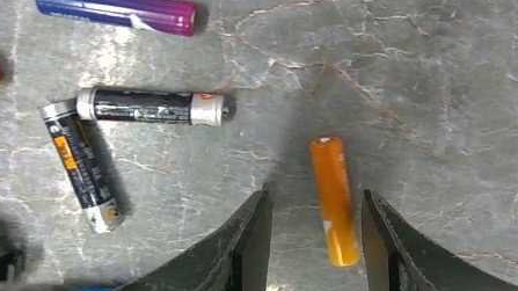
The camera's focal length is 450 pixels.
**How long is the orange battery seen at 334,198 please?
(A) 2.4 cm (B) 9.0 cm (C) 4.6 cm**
C

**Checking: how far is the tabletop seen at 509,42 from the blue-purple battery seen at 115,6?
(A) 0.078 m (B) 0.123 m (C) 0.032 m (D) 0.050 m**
B

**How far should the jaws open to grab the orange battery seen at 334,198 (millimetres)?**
10 mm

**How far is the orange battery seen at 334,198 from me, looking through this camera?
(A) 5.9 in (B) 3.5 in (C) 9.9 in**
A

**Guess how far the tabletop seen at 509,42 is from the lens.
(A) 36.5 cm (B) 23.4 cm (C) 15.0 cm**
C

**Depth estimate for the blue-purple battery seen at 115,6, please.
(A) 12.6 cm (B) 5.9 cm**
A

